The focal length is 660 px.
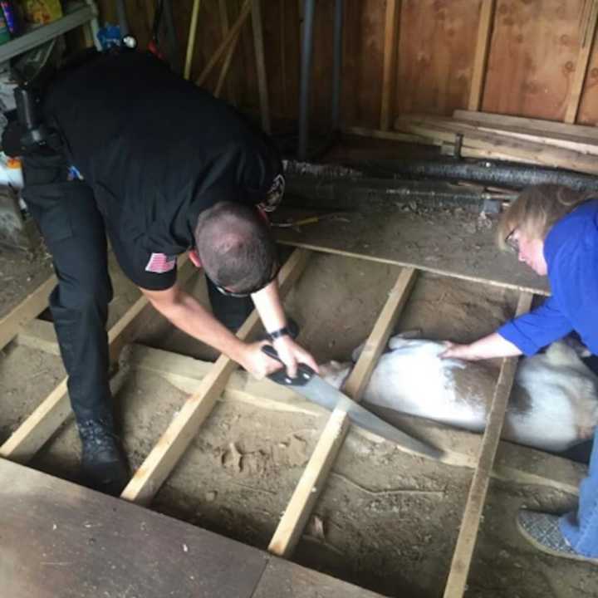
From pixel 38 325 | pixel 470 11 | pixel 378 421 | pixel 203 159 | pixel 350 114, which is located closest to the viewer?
pixel 203 159

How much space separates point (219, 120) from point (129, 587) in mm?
1227

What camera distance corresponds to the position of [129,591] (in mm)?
1625

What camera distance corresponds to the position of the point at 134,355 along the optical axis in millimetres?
2463

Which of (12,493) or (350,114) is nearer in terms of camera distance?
(12,493)

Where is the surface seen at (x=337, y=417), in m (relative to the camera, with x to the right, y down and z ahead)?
(0.12, 0.36, 2.00)

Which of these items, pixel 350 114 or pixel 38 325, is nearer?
pixel 38 325

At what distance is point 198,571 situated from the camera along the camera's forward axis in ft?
5.41

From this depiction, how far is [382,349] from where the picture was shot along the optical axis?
2295 millimetres

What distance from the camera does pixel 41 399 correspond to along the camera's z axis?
7.79 ft

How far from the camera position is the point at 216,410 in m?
2.29

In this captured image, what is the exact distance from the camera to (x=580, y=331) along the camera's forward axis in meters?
1.60

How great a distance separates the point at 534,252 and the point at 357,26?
2.44 m

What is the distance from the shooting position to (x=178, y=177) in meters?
1.66

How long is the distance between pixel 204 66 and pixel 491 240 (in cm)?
220

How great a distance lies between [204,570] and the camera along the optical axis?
1647 millimetres

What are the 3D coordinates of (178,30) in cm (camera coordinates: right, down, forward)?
(-71, -160, 390)

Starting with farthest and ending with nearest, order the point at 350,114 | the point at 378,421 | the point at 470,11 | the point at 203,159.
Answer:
the point at 350,114, the point at 470,11, the point at 378,421, the point at 203,159

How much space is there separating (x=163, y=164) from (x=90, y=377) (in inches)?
30.1

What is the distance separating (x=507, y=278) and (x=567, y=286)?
1.00m

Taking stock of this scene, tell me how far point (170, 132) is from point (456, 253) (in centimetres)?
139

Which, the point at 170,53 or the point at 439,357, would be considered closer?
the point at 439,357

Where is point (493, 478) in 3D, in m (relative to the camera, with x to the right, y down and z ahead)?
(0.60, 0.56, 2.04)
